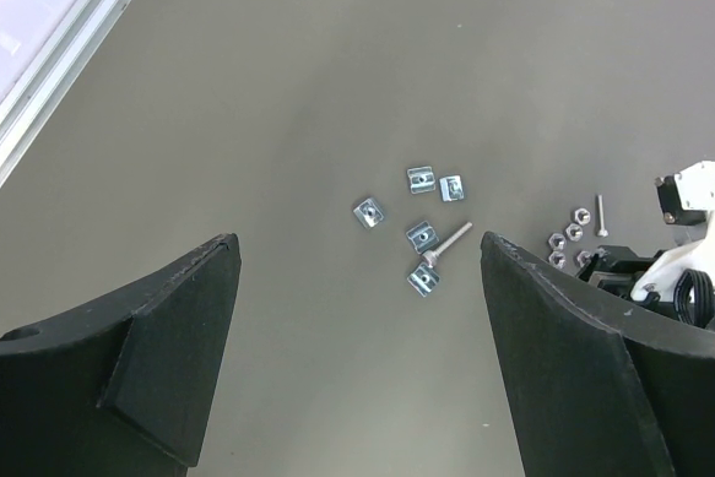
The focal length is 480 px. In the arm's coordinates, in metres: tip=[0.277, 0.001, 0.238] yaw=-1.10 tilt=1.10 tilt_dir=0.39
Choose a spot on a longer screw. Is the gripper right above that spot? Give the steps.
Longer screw: pixel (429, 256)
Going straight down, the gripper lands at: (318, 274)
Gap right in the picture ≈ 0.085 m
Gap up in the picture ≈ 0.014 m
Picture right, in the arm's axes = (cos(yaw), sin(yaw)) = (cos(-1.10), sin(-1.10)) = (0.454, -0.891)
Picture up, in the arm's axes = (-sin(yaw), cos(yaw)) = (0.891, 0.454)
Move = gap right * picture right + gap up * picture up = 0.085 * (0.454, -0.891) + 0.014 * (0.891, 0.454) = (0.051, -0.069) m
Goal = tip + move = (0.277, 0.001) + (0.051, -0.069) = (0.328, -0.068) m
Distance to move = sqrt(0.051^2 + (-0.069)^2) = 0.086 m
Lined up (within 0.02 m)? 0.086 >= 0.02, so no
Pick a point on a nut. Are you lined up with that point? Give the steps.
Nut: pixel (558, 243)
Going straight down, the gripper lands at: (318, 274)
Gap right in the picture ≈ 0.195 m
Gap up in the picture ≈ 0.025 m
Picture right, in the arm's axes = (cos(yaw), sin(yaw)) = (cos(-1.10), sin(-1.10)) = (0.454, -0.891)
Picture up, in the arm's axes = (-sin(yaw), cos(yaw)) = (0.891, 0.454)
Move = gap right * picture right + gap up * picture up = 0.195 * (0.454, -0.891) + 0.025 * (0.891, 0.454) = (0.111, -0.162) m
Goal = tip + move = (0.277, 0.001) + (0.111, -0.162) = (0.388, -0.161) m
Distance to move = sqrt(0.111^2 + (-0.162)^2) = 0.196 m
Lined up (within 0.02 m)? 0.196 >= 0.02, so no
